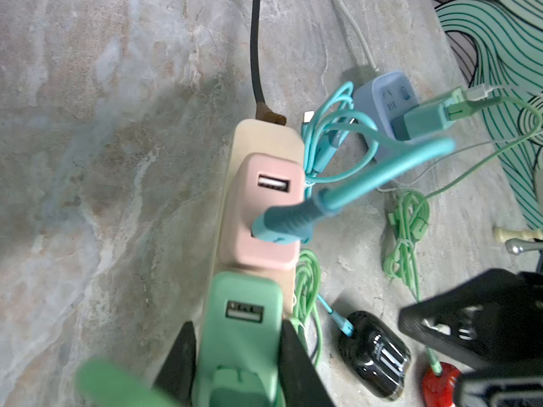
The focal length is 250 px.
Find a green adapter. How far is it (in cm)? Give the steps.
Pixel: (237, 362)
Endpoints: (200, 338), (279, 343)
Span in the image = √((279 - 200)² + (343 - 338)²) = 79 px
Actual span ≈ 2.5 cm
Distance = focal length × actual span / span in the image = 250 × 2.5 / 79 = 7.9 cm
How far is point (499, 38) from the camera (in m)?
0.47
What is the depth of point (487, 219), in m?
0.43
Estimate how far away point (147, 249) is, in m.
0.18
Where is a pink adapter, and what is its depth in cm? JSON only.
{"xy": [270, 178], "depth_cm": 9.8}
